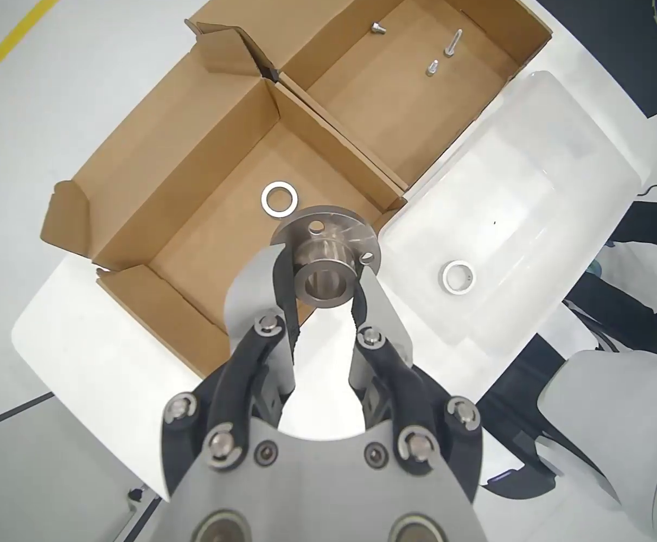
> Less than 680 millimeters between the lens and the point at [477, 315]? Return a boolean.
True
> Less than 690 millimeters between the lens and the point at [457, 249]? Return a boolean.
True
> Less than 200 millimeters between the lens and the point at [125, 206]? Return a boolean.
False
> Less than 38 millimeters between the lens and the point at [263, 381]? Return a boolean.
False
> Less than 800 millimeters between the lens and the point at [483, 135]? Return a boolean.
True
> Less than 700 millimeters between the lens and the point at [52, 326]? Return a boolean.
True
